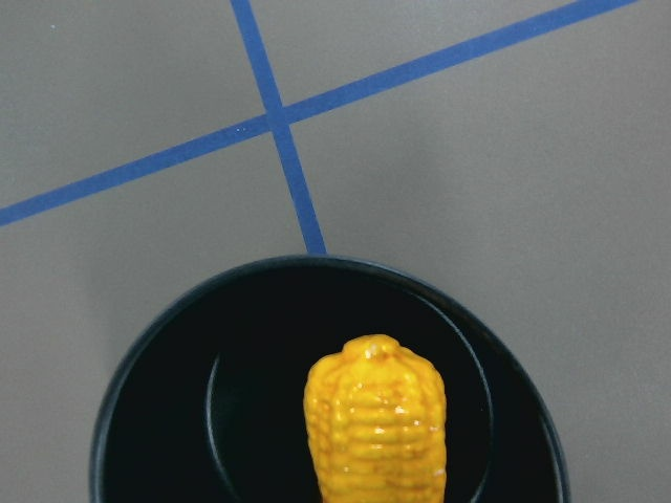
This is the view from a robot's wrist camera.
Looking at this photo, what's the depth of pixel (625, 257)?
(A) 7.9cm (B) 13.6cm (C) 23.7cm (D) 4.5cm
C
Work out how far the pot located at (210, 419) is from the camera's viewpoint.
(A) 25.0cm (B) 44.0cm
A
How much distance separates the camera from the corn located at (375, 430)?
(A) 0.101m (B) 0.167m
B
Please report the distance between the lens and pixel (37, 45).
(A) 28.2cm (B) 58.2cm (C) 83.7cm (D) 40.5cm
A
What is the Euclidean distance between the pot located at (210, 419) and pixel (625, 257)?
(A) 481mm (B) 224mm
B
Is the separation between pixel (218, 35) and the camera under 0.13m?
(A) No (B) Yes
A
